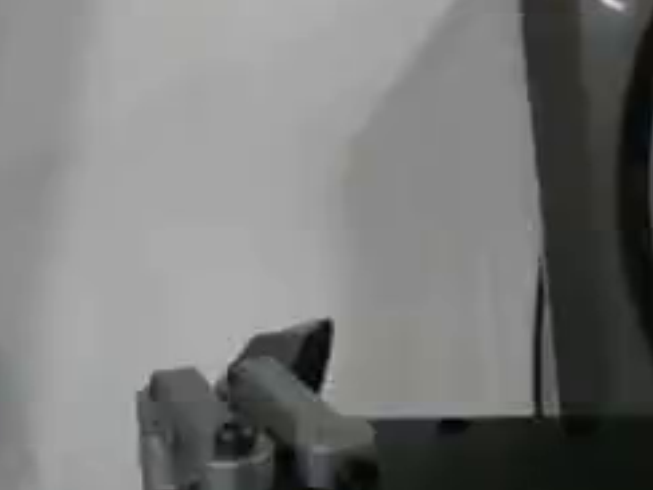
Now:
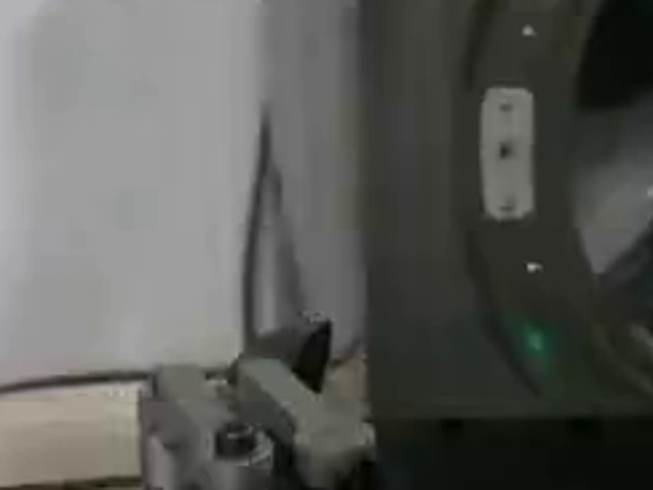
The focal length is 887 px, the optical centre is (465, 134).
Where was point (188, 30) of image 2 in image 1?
[472, 142]
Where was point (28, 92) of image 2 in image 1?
[346, 205]
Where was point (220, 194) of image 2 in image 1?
[508, 288]
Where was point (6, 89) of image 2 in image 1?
[330, 204]
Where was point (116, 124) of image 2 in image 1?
[416, 228]
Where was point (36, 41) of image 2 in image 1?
[350, 162]
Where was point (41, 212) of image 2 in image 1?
[360, 308]
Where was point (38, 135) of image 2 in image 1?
[355, 241]
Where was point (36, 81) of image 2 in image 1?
[352, 196]
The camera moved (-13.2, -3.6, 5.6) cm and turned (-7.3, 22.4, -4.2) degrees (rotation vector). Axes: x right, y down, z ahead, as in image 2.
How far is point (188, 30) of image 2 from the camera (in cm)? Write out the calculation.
Match in image 1: (472, 142)
Lens distortion: small
Corrected for the turn = (472, 142) rotated by (7.3, -22.4, 4.2) degrees = (110, 10)
Shift in x = 110 - 188 = -78 px
Pixels from centre = 110 - 465 = -355 px
Depth = (focal length * move right - pixels from centre * move ahead) / shift = (887 * (-13.2) - (-355) * 5.6) / (-78) = (-11708.4 - (-1988)) / (-78) = -9720.4 / (-78) = 124.6 cm
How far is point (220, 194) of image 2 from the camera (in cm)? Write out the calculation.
Match in image 1: (508, 288)
Lens distortion: small
Corrected for the turn = (508, 288) rotated by (7.3, -22.4, 4.2) degrees = (142, 168)
Shift in x = 142 - 220 = -78 px
Pixels from centre = 142 - 465 = -323 px
Depth = (focal length * move right - pixels from centre * move ahead) / shift = (887 * (-13.2) - (-323) * 5.6) / (-78) = (-11708.4 - (-1808.8)) / (-78) = -9899.6 / (-78) = 126.9 cm
